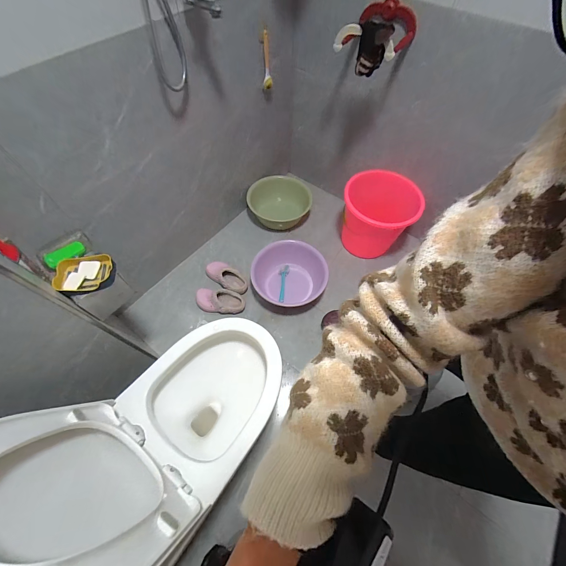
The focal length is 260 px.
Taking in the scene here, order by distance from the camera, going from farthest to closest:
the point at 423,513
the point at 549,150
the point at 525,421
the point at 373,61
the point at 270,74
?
the point at 270,74, the point at 423,513, the point at 373,61, the point at 525,421, the point at 549,150

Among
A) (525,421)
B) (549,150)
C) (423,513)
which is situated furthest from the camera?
(423,513)

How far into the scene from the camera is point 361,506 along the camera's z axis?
7.53 inches

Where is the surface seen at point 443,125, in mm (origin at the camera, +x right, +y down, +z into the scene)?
(661, -649, 1086)

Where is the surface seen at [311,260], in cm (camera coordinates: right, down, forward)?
(13.8, -10.7, 125.1)

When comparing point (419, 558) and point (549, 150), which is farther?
point (419, 558)

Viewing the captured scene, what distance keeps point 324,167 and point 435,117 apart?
60.9 centimetres

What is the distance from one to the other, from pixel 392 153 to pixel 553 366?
4.134 feet

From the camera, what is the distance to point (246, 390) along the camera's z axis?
0.944m

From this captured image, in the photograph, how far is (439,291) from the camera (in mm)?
183

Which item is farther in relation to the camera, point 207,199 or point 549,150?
point 207,199

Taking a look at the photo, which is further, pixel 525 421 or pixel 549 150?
pixel 525 421

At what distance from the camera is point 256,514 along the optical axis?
0.161 metres

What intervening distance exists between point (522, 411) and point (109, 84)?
107.5 centimetres

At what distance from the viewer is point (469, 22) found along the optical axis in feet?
2.871

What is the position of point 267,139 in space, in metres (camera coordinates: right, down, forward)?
(-0.080, -0.726, 1.332)

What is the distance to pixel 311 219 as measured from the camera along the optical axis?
59.85 inches

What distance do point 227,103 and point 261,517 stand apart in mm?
1283

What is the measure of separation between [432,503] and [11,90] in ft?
5.744

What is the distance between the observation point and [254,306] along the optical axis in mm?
1221

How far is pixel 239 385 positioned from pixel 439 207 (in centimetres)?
121.6

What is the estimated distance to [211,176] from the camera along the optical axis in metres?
1.224

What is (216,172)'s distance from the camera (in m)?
1.237
